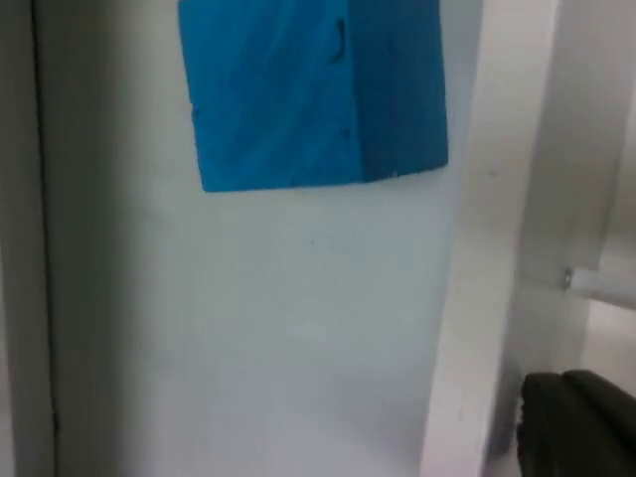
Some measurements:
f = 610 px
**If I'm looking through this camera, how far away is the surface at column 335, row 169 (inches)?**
5.3 inches.

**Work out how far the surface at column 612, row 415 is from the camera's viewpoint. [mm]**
97 millimeters.

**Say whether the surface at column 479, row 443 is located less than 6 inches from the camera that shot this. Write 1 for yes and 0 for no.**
1

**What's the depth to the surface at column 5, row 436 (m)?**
0.204 meters.

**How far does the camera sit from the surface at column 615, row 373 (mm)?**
151 millimeters.

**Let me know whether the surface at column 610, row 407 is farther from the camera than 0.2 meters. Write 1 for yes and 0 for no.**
0

